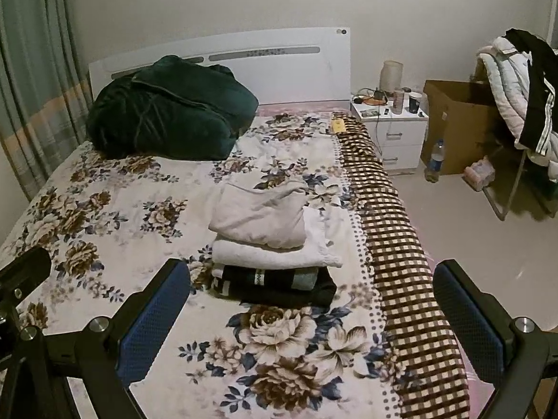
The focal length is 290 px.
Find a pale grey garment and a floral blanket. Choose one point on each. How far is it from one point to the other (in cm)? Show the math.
Pale grey garment: pixel (269, 218), depth ≈ 65.5 cm
Floral blanket: pixel (358, 383), depth ≈ 51.5 cm
Gap in the image plane ≈ 40.8 cm
Depth gap = 65.5 - 51.5 = 14.0 cm
Total distance = sqrt(gap in the image plane^2 + depth gap^2) = sqrt(40.8^2 + 14.0^2) = 43.1 cm
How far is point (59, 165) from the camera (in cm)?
129.6
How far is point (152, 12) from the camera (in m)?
1.39
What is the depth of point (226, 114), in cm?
132.2
